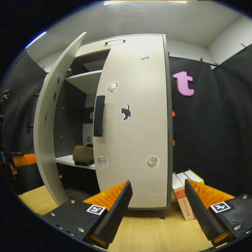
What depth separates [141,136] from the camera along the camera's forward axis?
1.141ft

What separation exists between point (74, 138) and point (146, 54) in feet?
2.17

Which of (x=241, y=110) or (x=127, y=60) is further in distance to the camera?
(x=241, y=110)

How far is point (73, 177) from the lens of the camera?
0.55 m

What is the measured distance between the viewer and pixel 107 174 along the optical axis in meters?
0.35

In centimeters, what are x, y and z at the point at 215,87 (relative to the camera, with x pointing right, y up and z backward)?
(91.4, 49.5, -84.8)

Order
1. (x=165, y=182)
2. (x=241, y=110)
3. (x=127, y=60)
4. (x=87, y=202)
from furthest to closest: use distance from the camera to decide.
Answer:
(x=241, y=110)
(x=127, y=60)
(x=165, y=182)
(x=87, y=202)

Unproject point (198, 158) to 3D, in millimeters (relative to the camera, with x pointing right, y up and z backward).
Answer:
(633, -337, -806)

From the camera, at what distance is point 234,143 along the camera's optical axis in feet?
2.03

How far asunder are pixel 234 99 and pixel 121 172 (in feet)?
3.70

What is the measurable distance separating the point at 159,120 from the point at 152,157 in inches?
5.42

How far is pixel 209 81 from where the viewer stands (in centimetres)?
86.6

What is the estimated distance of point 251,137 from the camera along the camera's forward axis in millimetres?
434

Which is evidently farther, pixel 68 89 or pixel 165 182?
pixel 68 89

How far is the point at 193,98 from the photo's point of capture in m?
0.89

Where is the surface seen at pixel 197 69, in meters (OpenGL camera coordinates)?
(0.749, 0.759, -0.918)

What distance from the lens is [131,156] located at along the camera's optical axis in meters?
0.35

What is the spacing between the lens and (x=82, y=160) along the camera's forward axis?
40.2 cm

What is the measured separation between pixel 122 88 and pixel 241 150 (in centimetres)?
103.3

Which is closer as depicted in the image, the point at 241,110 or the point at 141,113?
the point at 141,113

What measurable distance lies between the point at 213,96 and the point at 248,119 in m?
0.48

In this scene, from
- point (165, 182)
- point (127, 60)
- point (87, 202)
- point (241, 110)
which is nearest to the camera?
point (87, 202)

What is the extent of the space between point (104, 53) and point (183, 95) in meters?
0.80
